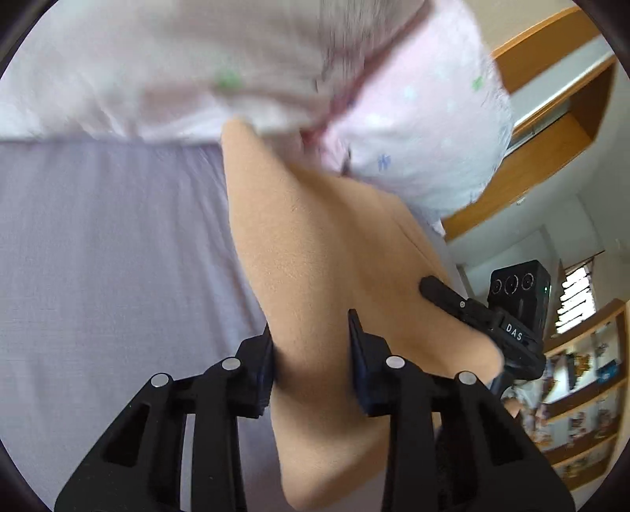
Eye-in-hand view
1. How far away from the viewer does the spot at column 302, row 111 sit? Round it.
The depth is 9 inches.
2. What's the depth of the spot at column 408, row 161 in this frame? Round it.
It's 13 inches away.
3. At what distance from the camera does the spot at column 453, row 407 appear? Round it.
Depth: 2 inches.
